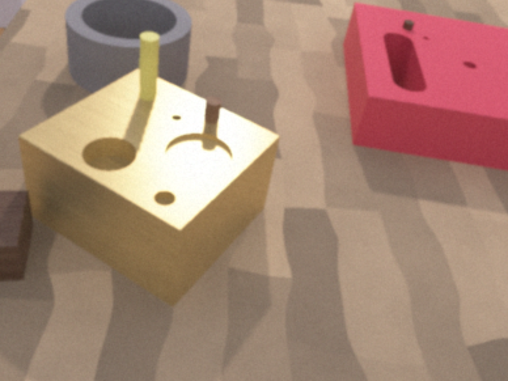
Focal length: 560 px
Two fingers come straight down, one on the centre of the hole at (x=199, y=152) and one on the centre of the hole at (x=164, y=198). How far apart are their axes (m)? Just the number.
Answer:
0.04
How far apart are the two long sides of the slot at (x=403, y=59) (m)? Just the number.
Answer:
0.03
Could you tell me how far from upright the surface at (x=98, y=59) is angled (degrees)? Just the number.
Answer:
0
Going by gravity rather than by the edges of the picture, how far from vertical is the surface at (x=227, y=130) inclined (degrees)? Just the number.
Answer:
90
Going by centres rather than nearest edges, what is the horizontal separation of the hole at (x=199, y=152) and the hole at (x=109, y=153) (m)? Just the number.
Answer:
0.05
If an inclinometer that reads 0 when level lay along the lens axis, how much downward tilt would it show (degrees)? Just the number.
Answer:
42
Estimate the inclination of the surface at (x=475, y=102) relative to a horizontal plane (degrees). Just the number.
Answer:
0
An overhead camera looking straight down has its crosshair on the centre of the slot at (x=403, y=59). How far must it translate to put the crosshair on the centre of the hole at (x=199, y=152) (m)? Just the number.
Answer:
0.23
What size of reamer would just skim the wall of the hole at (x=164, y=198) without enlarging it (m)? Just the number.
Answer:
0.01
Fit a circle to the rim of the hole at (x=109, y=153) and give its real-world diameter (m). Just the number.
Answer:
0.03
